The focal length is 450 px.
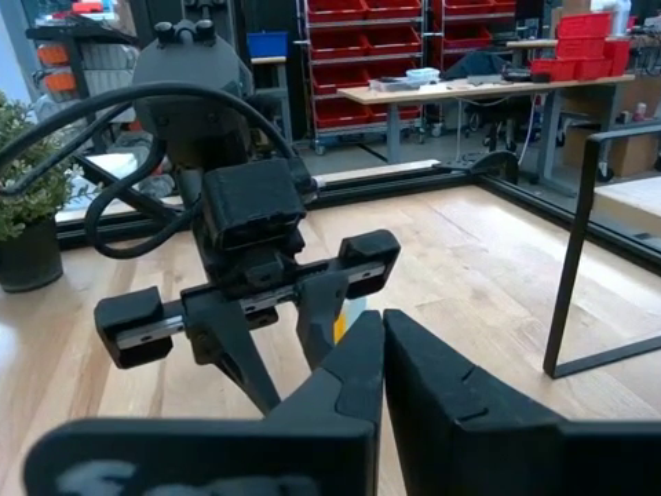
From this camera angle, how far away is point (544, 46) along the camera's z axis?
3.044 metres

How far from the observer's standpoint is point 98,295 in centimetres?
50.0

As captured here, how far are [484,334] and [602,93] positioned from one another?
130.46 inches

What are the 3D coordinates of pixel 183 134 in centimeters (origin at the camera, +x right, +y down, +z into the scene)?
(-8.4, -6.5, 25.6)

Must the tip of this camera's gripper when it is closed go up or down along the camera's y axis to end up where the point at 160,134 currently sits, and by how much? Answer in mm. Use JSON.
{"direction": "up", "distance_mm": 84}

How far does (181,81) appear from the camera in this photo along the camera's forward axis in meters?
0.228

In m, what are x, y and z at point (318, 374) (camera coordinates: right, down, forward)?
(-0.002, 0.020, 0.072)

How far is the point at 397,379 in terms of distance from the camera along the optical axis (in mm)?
85

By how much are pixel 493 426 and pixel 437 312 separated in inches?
14.99

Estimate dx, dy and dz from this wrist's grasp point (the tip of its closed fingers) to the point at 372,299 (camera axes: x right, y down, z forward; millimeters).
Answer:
(30, 33, 341)

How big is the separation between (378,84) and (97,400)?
277.5 centimetres

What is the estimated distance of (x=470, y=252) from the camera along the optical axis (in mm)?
530

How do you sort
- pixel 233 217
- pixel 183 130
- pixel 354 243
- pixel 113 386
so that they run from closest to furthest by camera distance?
pixel 233 217
pixel 183 130
pixel 354 243
pixel 113 386

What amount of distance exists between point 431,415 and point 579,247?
0.868ft

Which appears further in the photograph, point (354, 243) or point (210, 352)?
point (354, 243)

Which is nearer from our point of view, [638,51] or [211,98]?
[211,98]

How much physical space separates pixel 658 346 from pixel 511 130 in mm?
3385

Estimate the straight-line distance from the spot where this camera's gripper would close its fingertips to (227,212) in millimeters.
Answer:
137

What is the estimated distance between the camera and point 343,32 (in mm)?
4245

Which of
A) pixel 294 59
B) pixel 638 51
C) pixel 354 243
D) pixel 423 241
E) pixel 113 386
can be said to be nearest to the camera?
pixel 354 243

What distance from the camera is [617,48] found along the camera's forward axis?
2.646 meters

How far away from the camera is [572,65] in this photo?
8.637 feet

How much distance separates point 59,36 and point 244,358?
2.555 metres

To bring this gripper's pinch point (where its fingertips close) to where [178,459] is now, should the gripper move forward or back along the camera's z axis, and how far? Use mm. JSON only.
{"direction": "back", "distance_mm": 73}

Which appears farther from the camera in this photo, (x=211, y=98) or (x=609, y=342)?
(x=609, y=342)

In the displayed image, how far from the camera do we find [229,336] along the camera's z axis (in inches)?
9.35

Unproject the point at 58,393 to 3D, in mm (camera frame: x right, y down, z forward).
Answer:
(-218, 116, 356)
